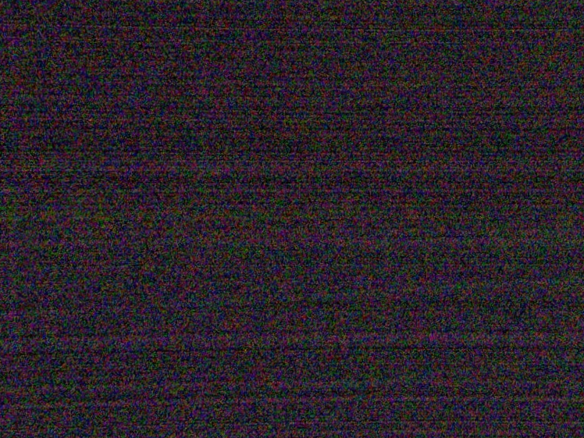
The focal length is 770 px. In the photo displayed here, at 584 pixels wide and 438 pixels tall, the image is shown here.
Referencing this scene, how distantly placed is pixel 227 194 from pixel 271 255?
23.2 m

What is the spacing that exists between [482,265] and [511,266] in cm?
58

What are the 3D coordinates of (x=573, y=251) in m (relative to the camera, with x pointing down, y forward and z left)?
(0.58, 13.15, -5.01)

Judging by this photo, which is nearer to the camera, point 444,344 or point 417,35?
point 444,344

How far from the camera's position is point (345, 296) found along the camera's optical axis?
944cm

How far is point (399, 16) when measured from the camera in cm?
3594

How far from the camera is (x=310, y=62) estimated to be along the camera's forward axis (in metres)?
34.7

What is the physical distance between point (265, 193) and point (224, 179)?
1.91 m

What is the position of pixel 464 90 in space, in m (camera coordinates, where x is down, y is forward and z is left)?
(-6.44, 38.99, -8.96)

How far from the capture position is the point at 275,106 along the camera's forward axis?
36595mm

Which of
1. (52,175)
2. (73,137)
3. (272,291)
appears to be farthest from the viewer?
(73,137)

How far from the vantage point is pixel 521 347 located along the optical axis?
654 centimetres

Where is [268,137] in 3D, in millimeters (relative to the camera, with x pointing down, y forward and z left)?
(-3554, 35384, 939)

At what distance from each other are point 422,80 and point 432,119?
120 inches

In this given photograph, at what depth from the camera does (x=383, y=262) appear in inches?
468

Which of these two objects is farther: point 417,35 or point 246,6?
point 417,35

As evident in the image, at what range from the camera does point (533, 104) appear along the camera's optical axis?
37.3m

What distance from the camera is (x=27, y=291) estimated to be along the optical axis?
10240 mm

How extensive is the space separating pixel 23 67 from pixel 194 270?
24463mm

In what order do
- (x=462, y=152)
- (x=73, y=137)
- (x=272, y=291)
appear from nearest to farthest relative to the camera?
(x=272, y=291)
(x=73, y=137)
(x=462, y=152)

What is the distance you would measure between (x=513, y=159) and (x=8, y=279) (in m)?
31.7

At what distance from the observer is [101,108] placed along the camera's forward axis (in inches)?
1308

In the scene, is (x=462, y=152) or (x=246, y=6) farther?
(x=462, y=152)
